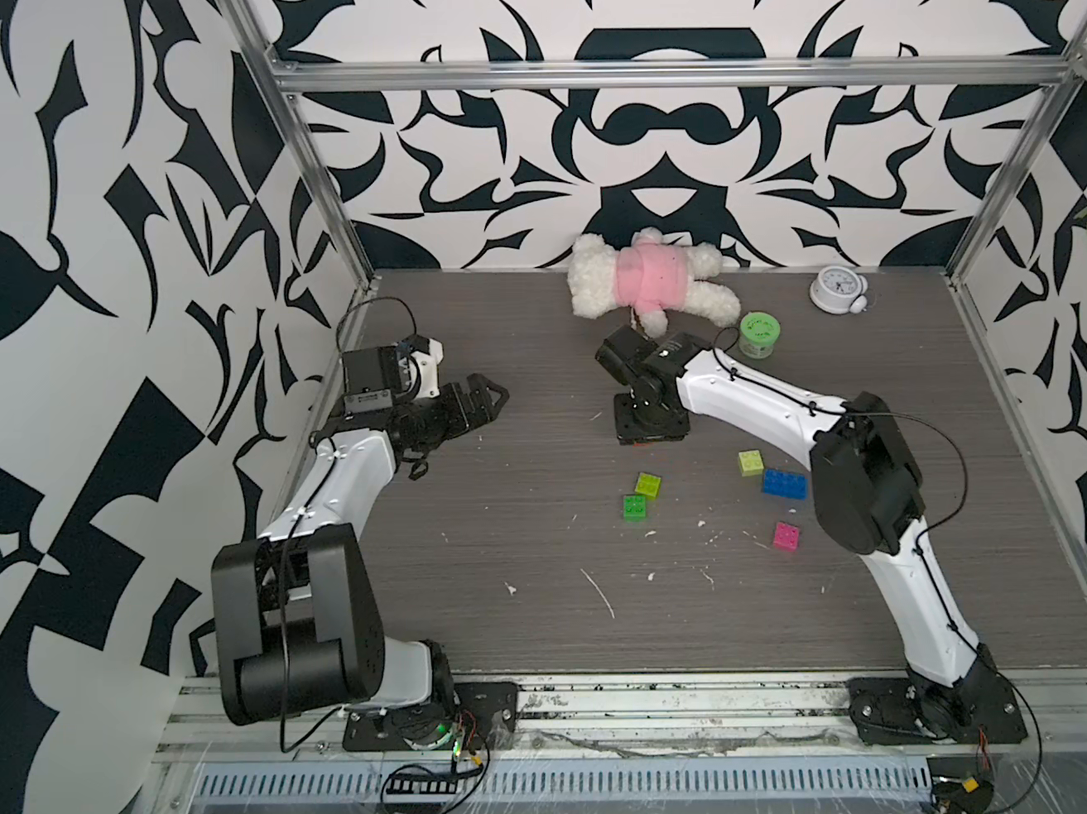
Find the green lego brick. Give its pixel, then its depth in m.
(635, 505), 0.909 m
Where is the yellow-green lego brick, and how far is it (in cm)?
(751, 462), 95.6 cm
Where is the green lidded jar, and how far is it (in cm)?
(761, 332), 107.7 cm
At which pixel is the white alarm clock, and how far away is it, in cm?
(838, 288), 116.3 cm
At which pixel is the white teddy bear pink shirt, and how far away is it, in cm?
(651, 276), 109.9 cm
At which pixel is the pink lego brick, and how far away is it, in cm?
(788, 536), 88.0 cm
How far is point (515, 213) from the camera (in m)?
1.167
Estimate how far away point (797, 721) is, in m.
0.758
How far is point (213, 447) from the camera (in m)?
0.847
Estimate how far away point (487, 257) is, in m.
1.252
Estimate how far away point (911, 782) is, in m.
0.718
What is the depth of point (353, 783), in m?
0.712
